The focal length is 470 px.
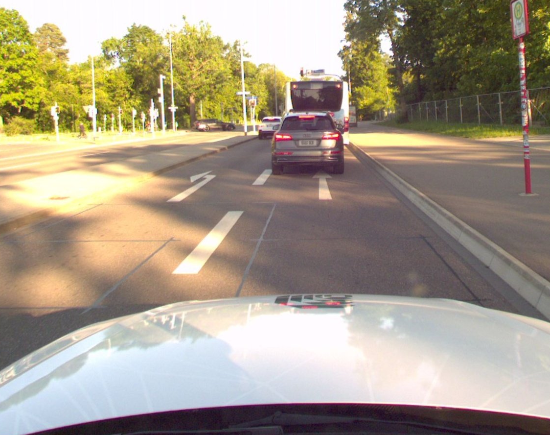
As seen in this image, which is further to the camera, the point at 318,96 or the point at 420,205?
the point at 318,96

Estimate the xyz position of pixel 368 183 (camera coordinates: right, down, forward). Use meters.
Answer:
(2.08, -0.73, 10.33)

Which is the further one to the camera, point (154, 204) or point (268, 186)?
point (268, 186)

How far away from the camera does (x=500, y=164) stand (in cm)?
1058

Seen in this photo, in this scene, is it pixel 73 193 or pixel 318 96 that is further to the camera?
pixel 318 96

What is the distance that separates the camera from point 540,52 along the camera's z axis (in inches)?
858

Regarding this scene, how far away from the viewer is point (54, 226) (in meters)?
7.10

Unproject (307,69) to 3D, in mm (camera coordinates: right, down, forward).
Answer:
(3028, -13210, 41574)

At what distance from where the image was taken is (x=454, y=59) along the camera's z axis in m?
38.3

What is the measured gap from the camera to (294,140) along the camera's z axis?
11610 mm

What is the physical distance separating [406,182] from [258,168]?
5.59 m

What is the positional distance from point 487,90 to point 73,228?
28.2 meters

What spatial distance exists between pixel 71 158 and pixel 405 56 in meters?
42.7

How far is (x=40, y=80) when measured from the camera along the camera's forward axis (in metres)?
79.2

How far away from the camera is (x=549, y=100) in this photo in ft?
68.7

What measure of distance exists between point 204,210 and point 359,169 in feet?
20.3

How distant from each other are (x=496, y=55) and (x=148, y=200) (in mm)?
21592

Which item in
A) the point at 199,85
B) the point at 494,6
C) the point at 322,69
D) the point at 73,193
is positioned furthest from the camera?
the point at 199,85

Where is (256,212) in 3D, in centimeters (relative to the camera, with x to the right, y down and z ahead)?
(-26, -11, 770)

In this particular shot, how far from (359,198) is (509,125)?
18887mm

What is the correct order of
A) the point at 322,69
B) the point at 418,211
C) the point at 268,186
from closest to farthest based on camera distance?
1. the point at 418,211
2. the point at 268,186
3. the point at 322,69

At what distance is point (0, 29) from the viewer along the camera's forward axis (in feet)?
236

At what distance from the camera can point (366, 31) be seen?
134ft
